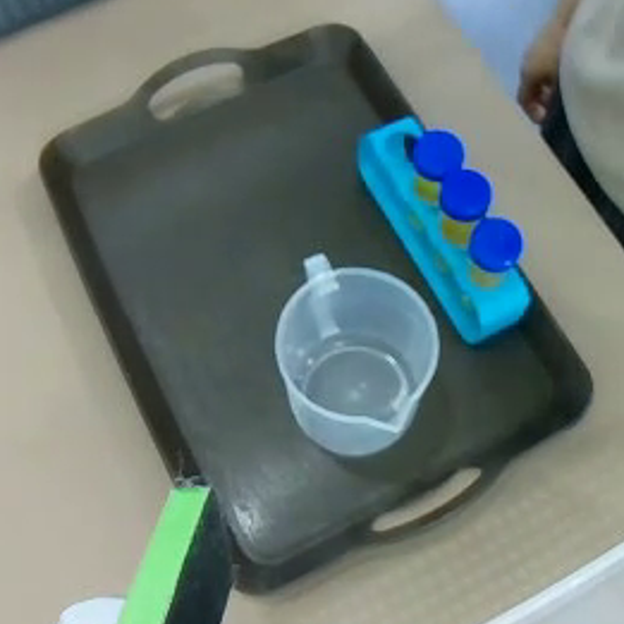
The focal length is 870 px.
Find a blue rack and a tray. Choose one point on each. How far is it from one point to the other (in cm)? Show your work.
Blue rack: at (481, 312), depth ~ 58.6 cm
Tray: at (194, 204), depth ~ 65.6 cm
Difference across the image ~ 23.2 cm
Depth difference = 65.6 - 58.6 = 7.0 cm
Distance = sqrt(difference across the image**2 + depth difference**2) = sqrt(23.2**2 + 7.0**2) = 24.2 cm
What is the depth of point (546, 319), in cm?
61.7
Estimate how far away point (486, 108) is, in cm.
72.6
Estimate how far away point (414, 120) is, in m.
0.65
